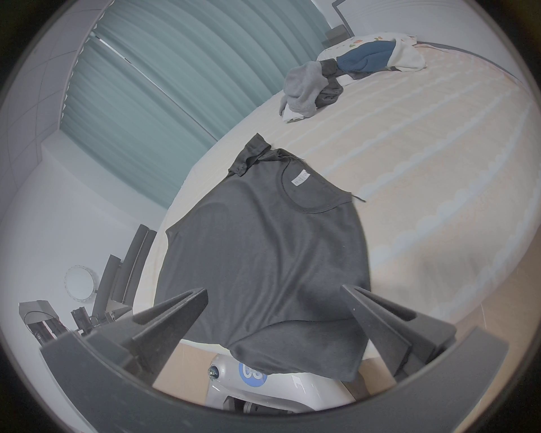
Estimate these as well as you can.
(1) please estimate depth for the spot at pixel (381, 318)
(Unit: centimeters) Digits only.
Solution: 4.8
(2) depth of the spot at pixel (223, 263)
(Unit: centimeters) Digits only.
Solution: 24.9
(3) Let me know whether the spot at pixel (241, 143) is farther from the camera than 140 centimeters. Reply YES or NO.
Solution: NO
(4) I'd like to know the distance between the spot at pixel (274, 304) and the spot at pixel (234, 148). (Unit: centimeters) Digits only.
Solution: 67.6
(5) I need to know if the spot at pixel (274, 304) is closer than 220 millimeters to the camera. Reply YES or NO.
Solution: YES
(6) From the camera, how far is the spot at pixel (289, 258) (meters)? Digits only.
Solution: 0.173
